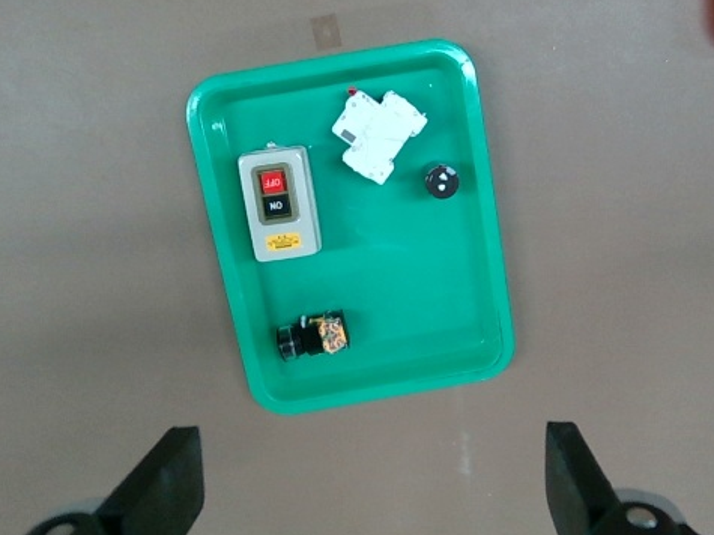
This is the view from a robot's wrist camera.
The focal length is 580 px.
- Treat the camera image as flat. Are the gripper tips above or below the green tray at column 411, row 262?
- below
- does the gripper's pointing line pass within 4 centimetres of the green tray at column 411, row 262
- yes
